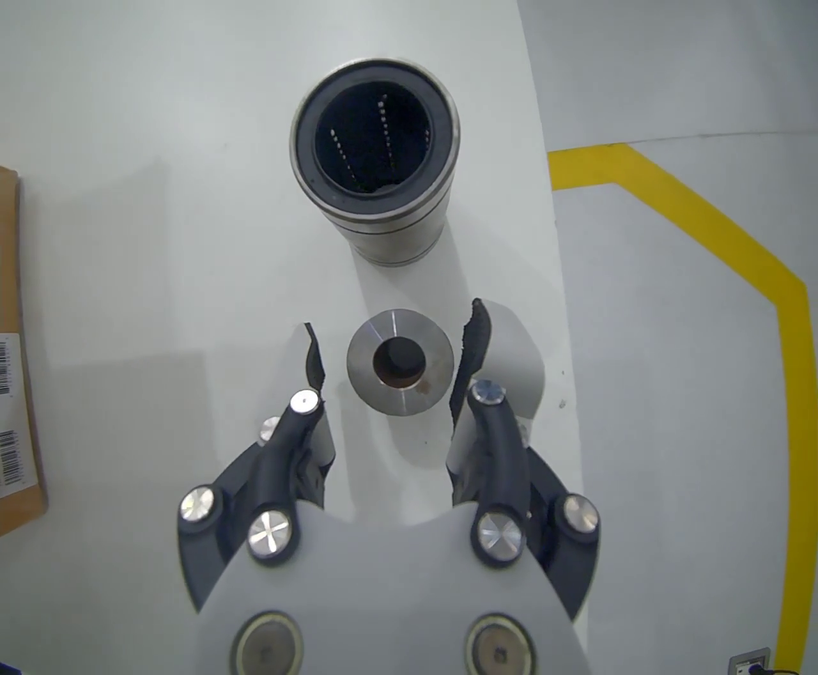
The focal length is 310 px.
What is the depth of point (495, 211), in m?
0.15
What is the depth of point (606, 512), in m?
0.69
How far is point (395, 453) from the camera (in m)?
0.15
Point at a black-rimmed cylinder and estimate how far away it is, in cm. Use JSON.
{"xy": [376, 132], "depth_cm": 10.7}
